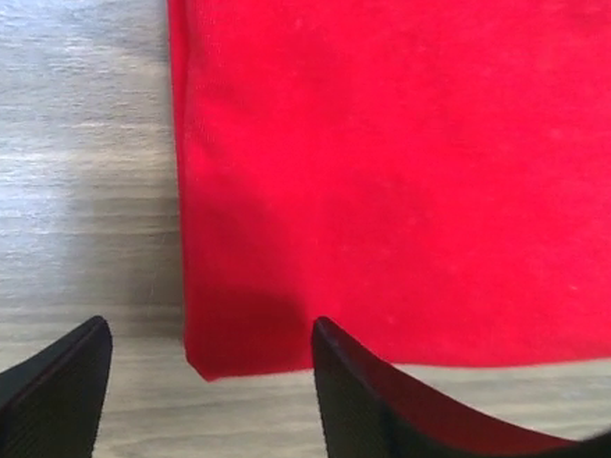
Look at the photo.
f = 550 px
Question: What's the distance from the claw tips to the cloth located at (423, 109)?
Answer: It's 8 centimetres.

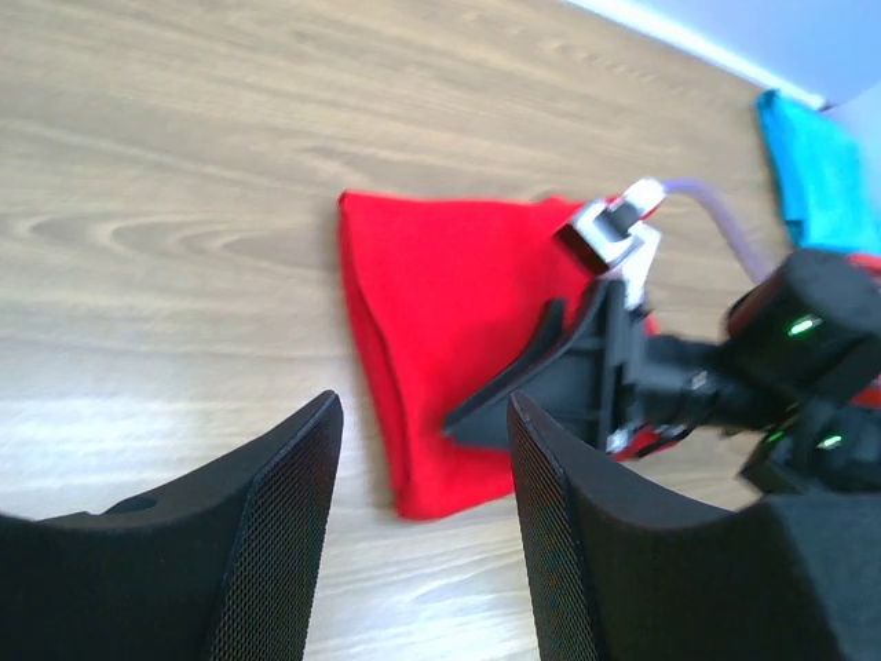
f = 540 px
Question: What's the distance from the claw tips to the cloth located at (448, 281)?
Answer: It's 23 centimetres.

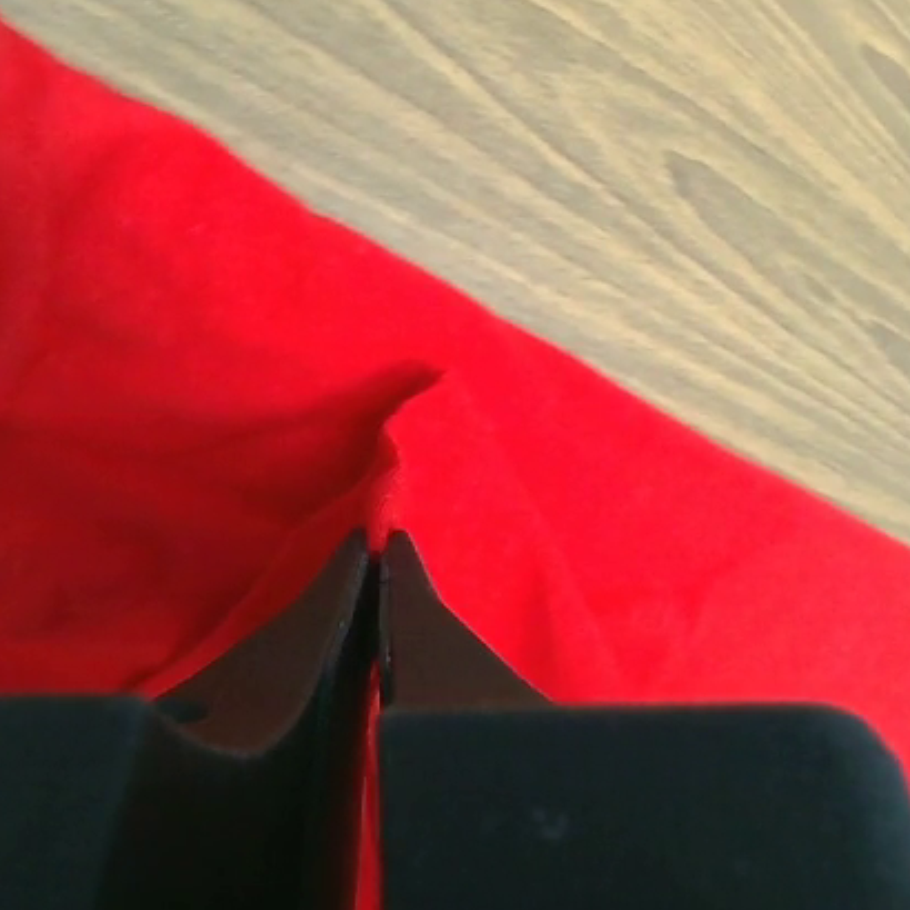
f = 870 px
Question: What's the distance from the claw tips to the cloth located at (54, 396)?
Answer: It's 6 centimetres.

